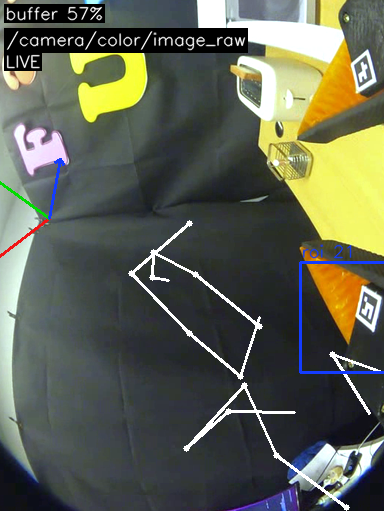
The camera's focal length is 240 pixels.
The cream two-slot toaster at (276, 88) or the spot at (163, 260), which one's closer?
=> the cream two-slot toaster at (276, 88)
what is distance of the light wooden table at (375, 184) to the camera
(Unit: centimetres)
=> 29.1cm
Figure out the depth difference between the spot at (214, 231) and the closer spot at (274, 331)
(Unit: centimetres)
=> 23.0cm
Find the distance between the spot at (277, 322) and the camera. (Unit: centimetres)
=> 71.8cm
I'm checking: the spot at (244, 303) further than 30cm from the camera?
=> yes
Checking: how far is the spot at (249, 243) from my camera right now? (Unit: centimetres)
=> 89.0cm
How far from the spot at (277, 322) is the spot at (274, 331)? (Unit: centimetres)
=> 3.0cm
